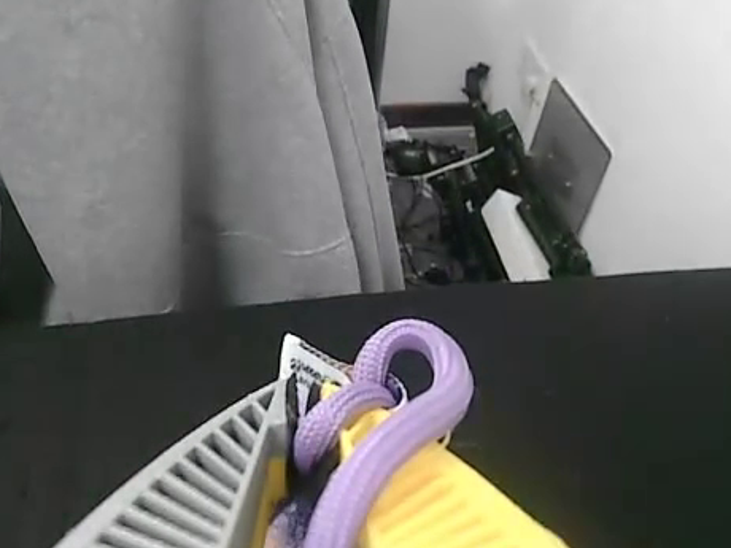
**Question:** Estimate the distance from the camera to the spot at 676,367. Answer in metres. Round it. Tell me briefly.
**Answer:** It's 0.56 m away.

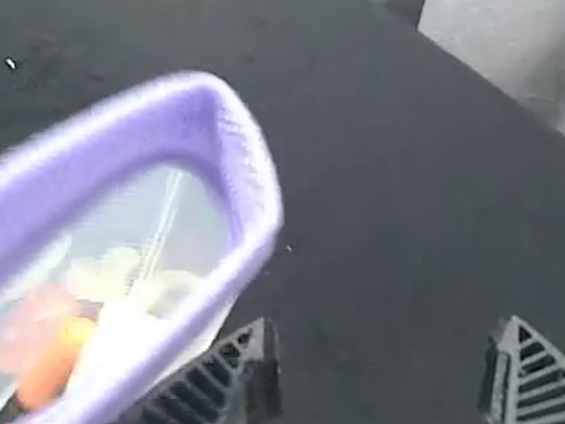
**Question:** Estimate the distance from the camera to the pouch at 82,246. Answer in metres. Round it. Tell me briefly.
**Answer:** It's 0.35 m away.

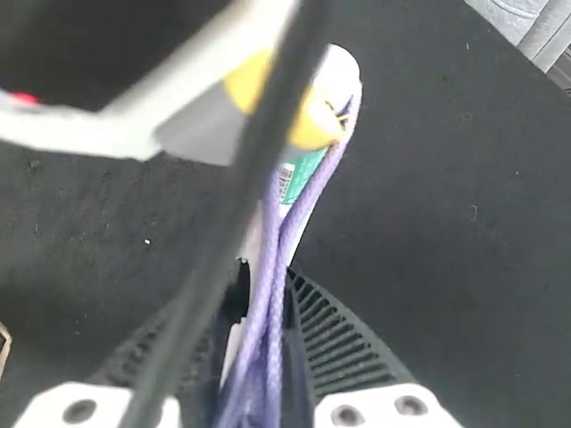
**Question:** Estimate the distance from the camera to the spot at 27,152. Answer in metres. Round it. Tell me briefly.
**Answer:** It's 0.32 m away.

